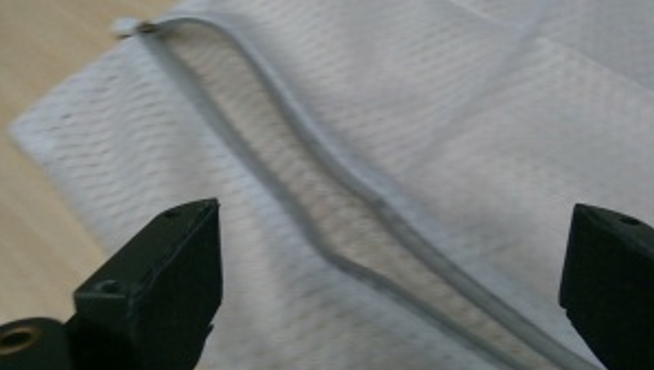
Is the camera more than 50 centimeters away from the spot at (213, 121)? (yes/no) no
Is the camera more than 50 centimeters away from the spot at (456, 42)? (yes/no) no
Is the camera more than 40 centimeters away from the zipper seen at (342, 217)? (yes/no) no
Is the camera more than 40 centimeters away from the spot at (191, 27)? (yes/no) no
Is the camera more than 17 centimeters away from the spot at (121, 77)? (yes/no) yes
Is the camera more than 5.6 centimeters away from the spot at (598, 230)? (yes/no) yes
